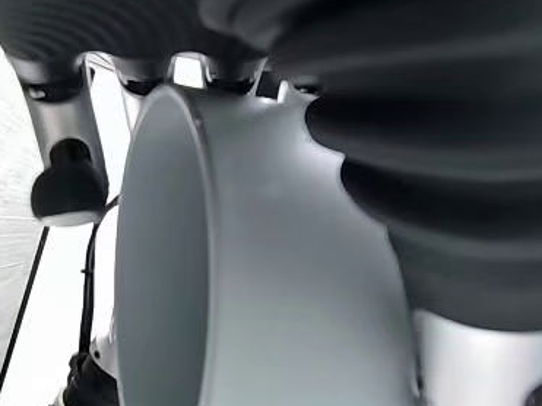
Tell me the distance between pixel (424, 346) and pixel (56, 143).
[A] 215 millimetres [B] 102 millimetres
B
Pixel (244, 123) or pixel (428, 225): which one is farther away from the camera?
[A] pixel (244, 123) [B] pixel (428, 225)
A
I need the actual distance from pixel (326, 314) to pixel (244, 123), not the on-screen one.
[A] 40 millimetres [B] 20 millimetres
A
Tell me whether pixel (66, 184) is closer to the camera than pixel (424, 346).
[A] Yes [B] No
B
